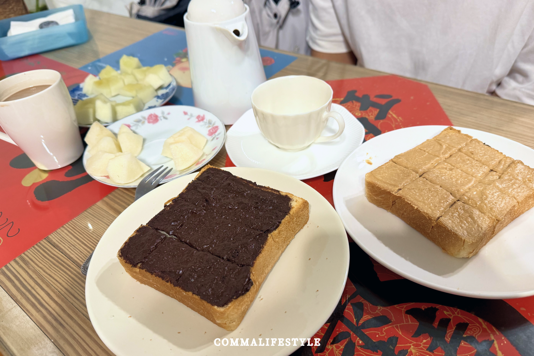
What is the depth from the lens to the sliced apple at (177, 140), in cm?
46.4
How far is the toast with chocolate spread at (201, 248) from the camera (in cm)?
33.6
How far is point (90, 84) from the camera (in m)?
0.599
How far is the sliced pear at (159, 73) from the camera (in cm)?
58.9
